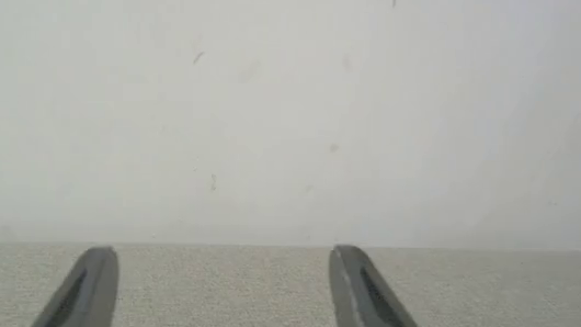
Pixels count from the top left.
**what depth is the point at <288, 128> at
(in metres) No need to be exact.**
0.57 metres.

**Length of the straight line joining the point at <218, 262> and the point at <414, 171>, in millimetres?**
327 millimetres or so.

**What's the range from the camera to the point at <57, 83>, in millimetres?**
Estimated at 481 millimetres.

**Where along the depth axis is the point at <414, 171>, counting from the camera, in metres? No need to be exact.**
That's 0.64 metres.

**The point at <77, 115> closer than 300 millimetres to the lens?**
no

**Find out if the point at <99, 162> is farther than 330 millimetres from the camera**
yes

